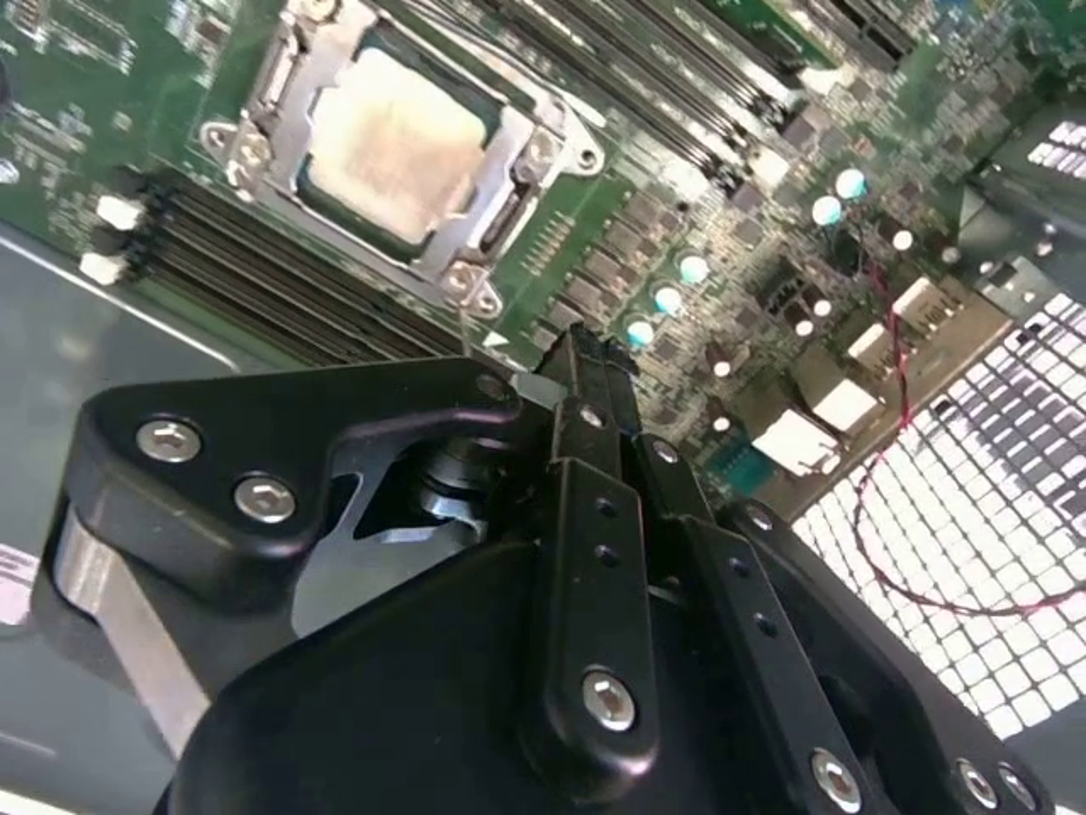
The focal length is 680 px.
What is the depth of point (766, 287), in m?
0.214
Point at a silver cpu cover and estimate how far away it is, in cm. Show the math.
Position in the image: (348, 123)
Endpoints: (265, 63), (530, 218)
Size in the image = √((530 − 265)² + (218 − 63)²) = 307 px
Actual size ≈ 8.3 cm
Depth = focal length × actual size ÷ size in the image = 680 × 8.3 ÷ 307 = 18.4 cm
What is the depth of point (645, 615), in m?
0.075
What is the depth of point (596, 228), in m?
0.206
